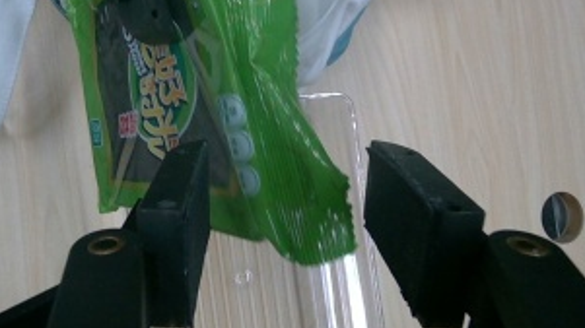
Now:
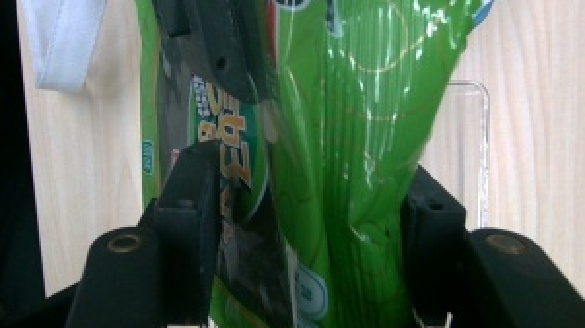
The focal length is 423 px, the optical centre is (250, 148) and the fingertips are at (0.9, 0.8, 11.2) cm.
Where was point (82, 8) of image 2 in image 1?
[0, 55]
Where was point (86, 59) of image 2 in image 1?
[4, 99]
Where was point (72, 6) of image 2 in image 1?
out of view
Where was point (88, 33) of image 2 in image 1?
[6, 77]
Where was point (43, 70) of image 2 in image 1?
out of view
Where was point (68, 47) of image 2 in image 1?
out of view
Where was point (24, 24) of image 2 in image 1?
out of view
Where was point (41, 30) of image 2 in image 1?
out of view
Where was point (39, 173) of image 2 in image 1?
out of view
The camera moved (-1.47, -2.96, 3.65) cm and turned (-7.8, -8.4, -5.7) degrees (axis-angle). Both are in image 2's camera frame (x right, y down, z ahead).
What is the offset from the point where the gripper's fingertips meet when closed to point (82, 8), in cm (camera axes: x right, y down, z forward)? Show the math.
Same point in image 1: (0, 55)
Lens distortion: small
Without the rotation = (0, 55) rotated by (7.8, 8.4, 5.7) degrees = (82, -20)
Disparity in y = -20 - 8 = -28 px
Pixels from centre = -20 - 148 = -168 px
Depth = (focal length * move down - pixels from centre * move ahead) / disparity = (423 * (-2.96) - (-168) * 3.65) / (-28) = (-1252.08 - (-613.2)) / (-28) = -638.88 / (-28) = 22.8 cm
Right of the camera = (x - centre x) * depth / focal length = (82 - 250) * 22.8 / 423 = -9.1 cm
Down from the camera = (y - centre y) * depth / focal length = (8 - 148) * 22.8 / 423 = -7.5 cm
From the fingertips = (right, down, depth) - fingertips = (-9.1, -7.5, 22.8) - (0.9, 0.8, 11.2) = (-10.0, -8.3, 11.6) cm
Between the fingers? no
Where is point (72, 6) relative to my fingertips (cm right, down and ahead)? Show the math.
Same point in image 1: out of view, so can't triangulate
Depth by eye ≈ 21.9 cm
Right of the camera = (x - centre x) * depth / focal length = (72 - 250) * 21.9 / 423 = -9.2 cm
Down from the camera = (y - centre y) * depth / focal length = (6 - 148) * 21.9 / 423 = -7.4 cm
From the fingertips = (right, down, depth) - fingertips = (-9.2, -7.4, 21.9) - (0.9, 0.8, 11.2) = (-10.1, -8.2, 10.7) cm
Between the fingers? no
